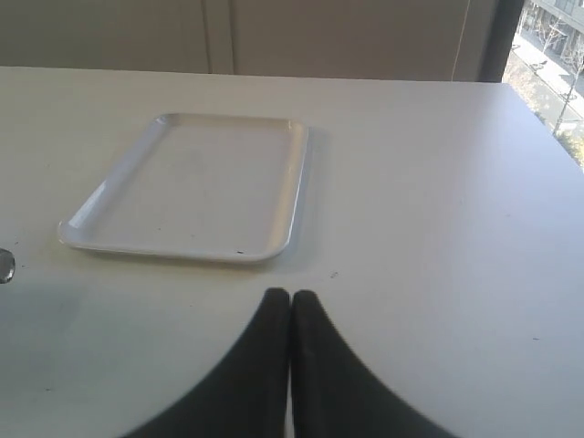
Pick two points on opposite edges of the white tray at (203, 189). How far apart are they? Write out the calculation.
Actual size ≈ 19.3 cm
Opposite edges: (106, 177), (297, 194)
Apparent size = √((297 - 106)² + (194 - 177)²) = 192 px
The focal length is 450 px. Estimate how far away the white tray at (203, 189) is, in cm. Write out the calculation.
Depth = focal length × actual size / apparent size = 450 × 19.3 / 192 = 45.2 cm
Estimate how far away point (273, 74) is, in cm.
80.9
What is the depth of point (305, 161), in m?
0.480
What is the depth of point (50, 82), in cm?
69.9
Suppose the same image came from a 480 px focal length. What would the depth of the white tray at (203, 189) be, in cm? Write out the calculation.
Depth = focal length × actual size / apparent size = 480 × 19.3 / 192 = 48.2 cm
